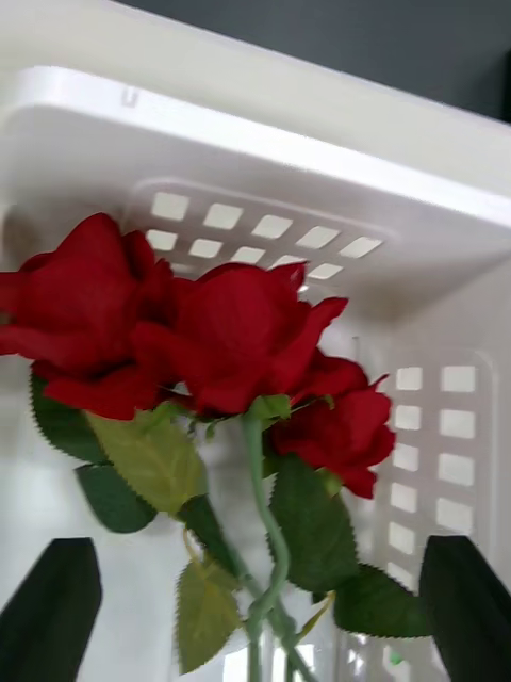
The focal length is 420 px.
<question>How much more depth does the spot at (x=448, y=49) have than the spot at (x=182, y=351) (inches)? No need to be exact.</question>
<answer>About 48 inches.</answer>
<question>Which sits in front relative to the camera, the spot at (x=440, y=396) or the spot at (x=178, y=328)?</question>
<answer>The spot at (x=178, y=328).</answer>
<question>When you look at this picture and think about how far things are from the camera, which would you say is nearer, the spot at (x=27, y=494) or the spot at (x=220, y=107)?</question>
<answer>The spot at (x=27, y=494).</answer>
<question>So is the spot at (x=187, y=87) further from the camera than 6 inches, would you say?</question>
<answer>Yes.</answer>
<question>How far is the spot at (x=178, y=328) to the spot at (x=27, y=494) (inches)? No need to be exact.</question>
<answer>About 5 inches.</answer>
